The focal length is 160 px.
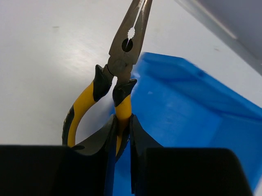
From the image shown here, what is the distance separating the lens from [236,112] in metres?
0.27

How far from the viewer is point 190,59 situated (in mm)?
314

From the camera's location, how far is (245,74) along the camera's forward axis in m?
0.34

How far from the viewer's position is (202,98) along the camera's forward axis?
0.945ft

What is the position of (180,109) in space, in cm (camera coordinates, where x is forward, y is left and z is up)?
(31.8, -9.8, -1.9)

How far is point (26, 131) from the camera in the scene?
10.47 inches

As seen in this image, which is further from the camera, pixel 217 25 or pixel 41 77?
pixel 217 25

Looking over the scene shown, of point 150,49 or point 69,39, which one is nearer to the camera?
point 69,39

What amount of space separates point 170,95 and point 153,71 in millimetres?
71

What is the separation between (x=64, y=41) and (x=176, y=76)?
7.44 inches

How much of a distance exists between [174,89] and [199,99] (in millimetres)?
52

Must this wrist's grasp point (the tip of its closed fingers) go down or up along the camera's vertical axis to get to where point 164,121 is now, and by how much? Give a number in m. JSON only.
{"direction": "down", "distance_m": 0.025}

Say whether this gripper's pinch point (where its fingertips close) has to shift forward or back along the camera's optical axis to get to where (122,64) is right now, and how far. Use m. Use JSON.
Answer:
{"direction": "back", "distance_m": 0.034}

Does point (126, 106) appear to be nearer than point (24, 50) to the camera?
Yes

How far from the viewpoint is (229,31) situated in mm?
340

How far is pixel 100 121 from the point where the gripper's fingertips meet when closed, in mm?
149

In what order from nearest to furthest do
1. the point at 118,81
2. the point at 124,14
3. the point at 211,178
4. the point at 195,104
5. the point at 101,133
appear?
the point at 211,178 → the point at 101,133 → the point at 118,81 → the point at 124,14 → the point at 195,104

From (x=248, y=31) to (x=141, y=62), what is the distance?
9.82 inches

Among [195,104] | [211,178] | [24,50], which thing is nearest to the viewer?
[211,178]

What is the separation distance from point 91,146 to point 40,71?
0.777 feet

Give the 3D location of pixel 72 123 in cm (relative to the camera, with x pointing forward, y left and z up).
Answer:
(13.9, 5.1, -2.0)

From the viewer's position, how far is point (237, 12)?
299 millimetres

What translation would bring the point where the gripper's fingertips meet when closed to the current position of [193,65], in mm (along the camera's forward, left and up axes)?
(48, -83, 59)

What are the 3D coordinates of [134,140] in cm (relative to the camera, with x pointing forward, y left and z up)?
(8.6, -0.2, -2.2)

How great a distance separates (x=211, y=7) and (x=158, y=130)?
26.8cm

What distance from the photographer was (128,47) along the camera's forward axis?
0.370ft

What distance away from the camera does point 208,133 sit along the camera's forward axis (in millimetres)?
336
